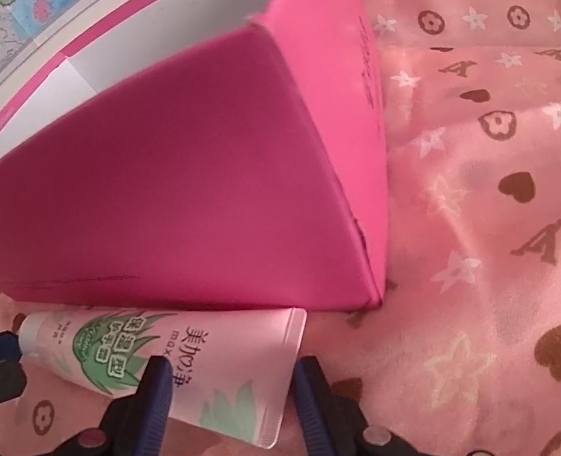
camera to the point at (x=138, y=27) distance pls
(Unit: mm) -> 289 mm
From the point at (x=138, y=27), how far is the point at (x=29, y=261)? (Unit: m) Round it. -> 0.24 m
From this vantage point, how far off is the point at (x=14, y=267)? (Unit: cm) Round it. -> 17 cm
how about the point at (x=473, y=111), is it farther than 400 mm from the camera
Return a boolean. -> false
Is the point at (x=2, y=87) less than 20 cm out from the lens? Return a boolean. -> false
